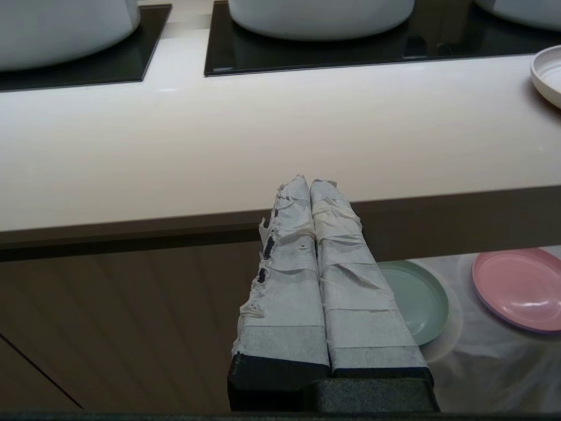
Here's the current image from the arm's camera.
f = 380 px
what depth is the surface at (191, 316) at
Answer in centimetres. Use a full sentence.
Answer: In this image, the depth of the surface at (191, 316) is roughly 42.3 centimetres.
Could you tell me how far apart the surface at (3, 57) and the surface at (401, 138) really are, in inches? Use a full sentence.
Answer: The actual distance between the surface at (3, 57) and the surface at (401, 138) is close to 21.7 inches.
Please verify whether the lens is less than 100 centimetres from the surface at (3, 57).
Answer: Yes.
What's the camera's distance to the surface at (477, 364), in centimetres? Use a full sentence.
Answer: The z-distance from the camera to the surface at (477, 364) is 65.0 centimetres.
